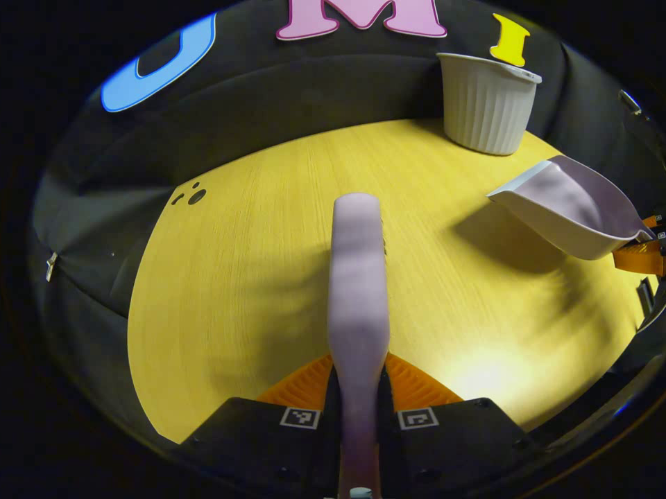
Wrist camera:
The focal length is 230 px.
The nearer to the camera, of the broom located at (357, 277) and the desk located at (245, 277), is the broom.
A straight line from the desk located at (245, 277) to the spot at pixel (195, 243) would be 15.7 cm long.
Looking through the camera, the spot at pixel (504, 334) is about 15.9 cm away.
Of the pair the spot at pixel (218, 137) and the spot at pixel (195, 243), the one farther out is the spot at pixel (218, 137).
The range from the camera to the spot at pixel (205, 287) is 27.5 cm.
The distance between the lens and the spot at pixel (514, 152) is 31.9 cm.
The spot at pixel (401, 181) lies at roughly 31.8 cm from the camera.
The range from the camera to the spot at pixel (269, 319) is 22.8 cm.
